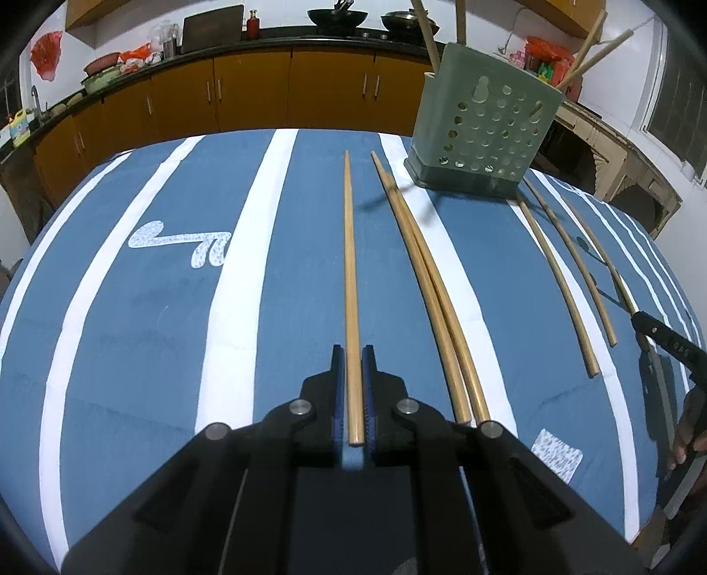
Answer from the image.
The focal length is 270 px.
The camera depth at pixel (552,432) is 11.0 cm.
The camera depth at pixel (404,372) is 13.0 cm.
The camera depth at pixel (314,334) is 13.8 cm.
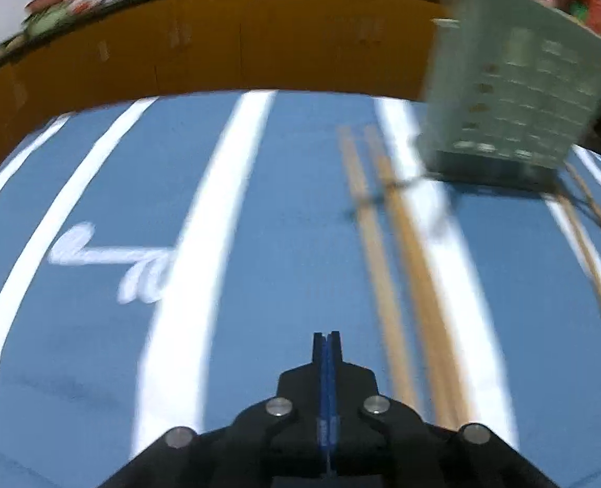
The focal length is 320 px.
The camera depth at pixel (420,356) is 12.7 cm.
The camera depth at pixel (570,271) is 15.8 cm.
The camera depth at pixel (109,242) is 17.1 cm.
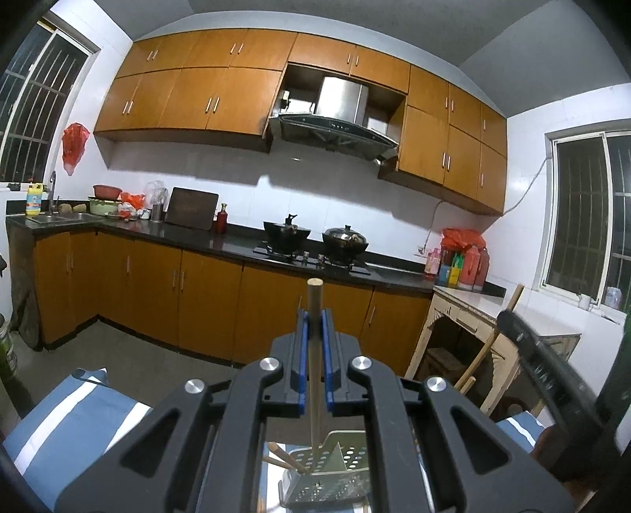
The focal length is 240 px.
The camera depth at pixel (114,330) is 125.7 cm.
The camera depth at pixel (118,223) is 128.5 cm.
The camera depth at pixel (157,138) is 154.0 cm.
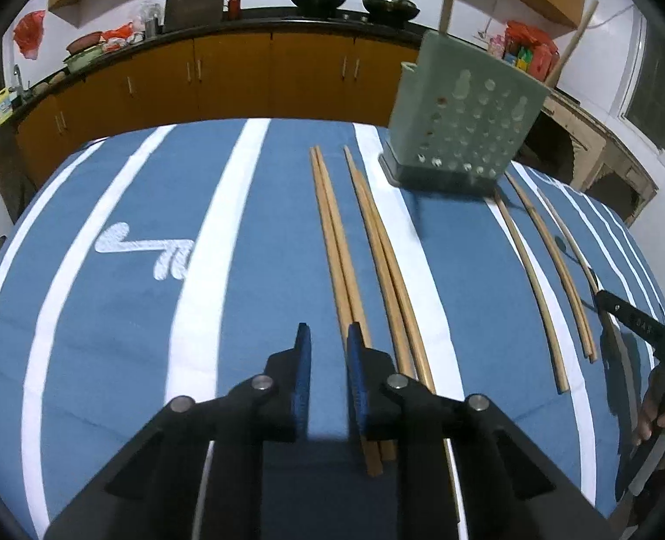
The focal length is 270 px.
The camera depth at pixel (517,398) is 12.5 cm.
The camera depth at pixel (549,290) is 18.3 cm.
The camera depth at pixel (379,316) is 15.2 cm.
